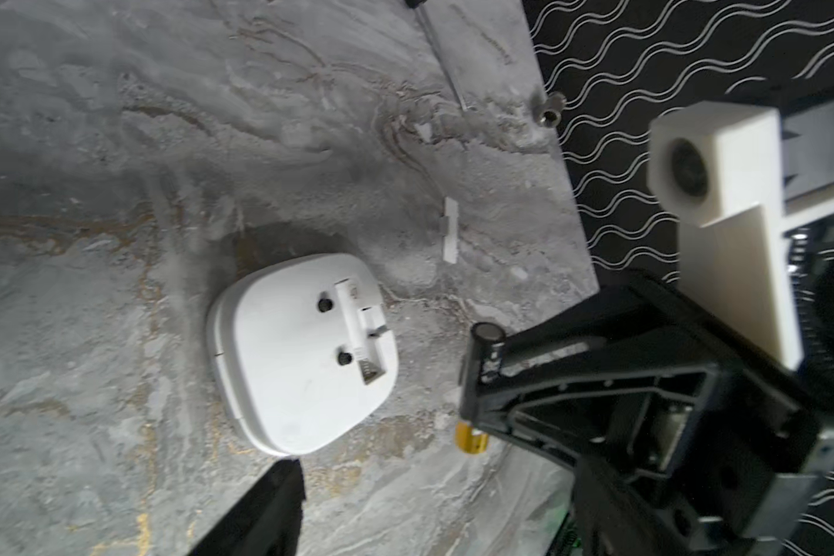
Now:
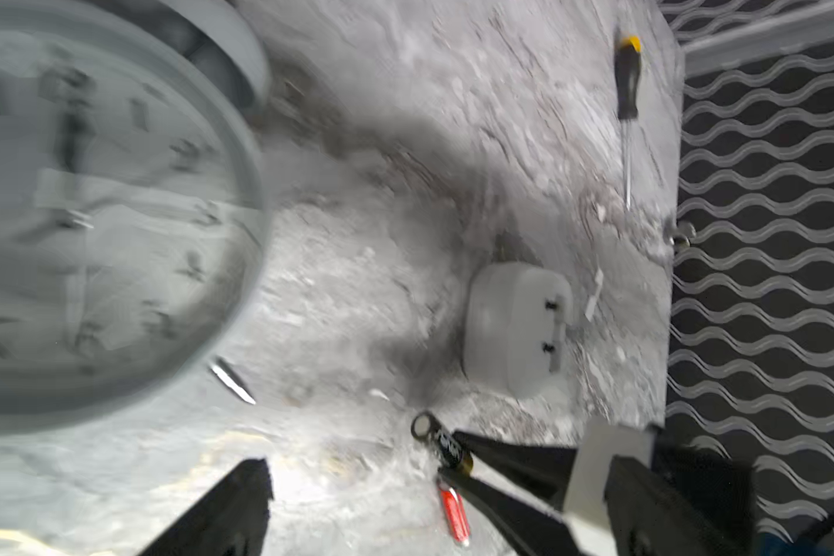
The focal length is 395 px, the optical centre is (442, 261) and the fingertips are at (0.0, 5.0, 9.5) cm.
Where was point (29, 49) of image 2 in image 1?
out of view
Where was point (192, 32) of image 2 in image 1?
out of view
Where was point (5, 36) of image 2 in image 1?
out of view
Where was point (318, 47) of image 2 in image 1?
out of view
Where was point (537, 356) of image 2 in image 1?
[335, 372]
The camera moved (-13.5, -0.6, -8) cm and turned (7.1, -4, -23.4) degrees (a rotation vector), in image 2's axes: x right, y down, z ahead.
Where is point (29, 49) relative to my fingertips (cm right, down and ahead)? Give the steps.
Match in image 1: out of view, so can't triangulate
Depth ≈ 9.9 cm
Right of the camera ≈ -10.4 cm
Down from the camera ≈ -5.0 cm
Offset = (right, down, depth) − fingertips = (-10.4, -5.0, 9.9) − (0.0, 5.0, 9.5) = (-10.4, -10.0, 0.4) cm
Between the fingers? no
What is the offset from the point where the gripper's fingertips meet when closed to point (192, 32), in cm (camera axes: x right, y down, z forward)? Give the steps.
Match in image 1: out of view, so can't triangulate
Depth ≈ 12.5 cm
Right of the camera ≈ -7.9 cm
Down from the camera ≈ -6.8 cm
Offset = (right, down, depth) − fingertips = (-7.9, -6.8, 12.5) − (0.0, 5.0, 9.5) = (-7.9, -11.8, 3.0) cm
Between the fingers? no
